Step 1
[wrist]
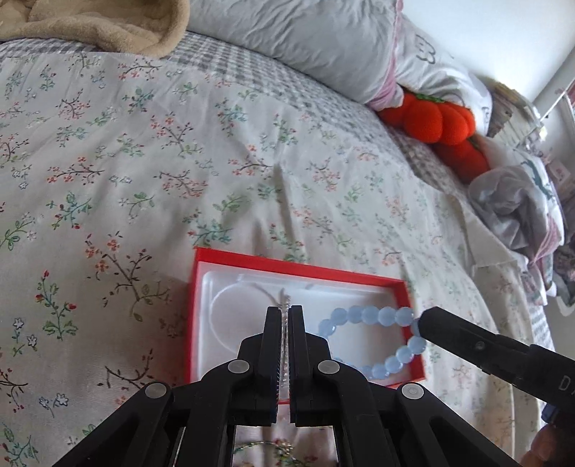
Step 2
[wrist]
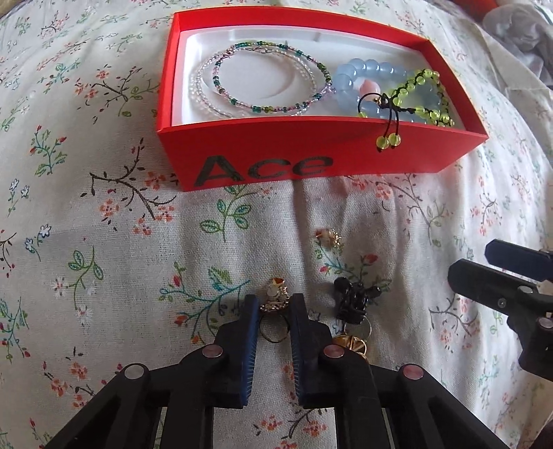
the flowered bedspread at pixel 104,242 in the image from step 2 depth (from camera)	10.8 centimeters.
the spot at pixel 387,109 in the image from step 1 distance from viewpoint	68.2 centimeters.
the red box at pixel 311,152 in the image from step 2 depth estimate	11.1 centimeters.
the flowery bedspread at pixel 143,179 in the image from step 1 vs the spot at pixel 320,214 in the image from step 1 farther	The spot at pixel 320,214 in the image from step 1.
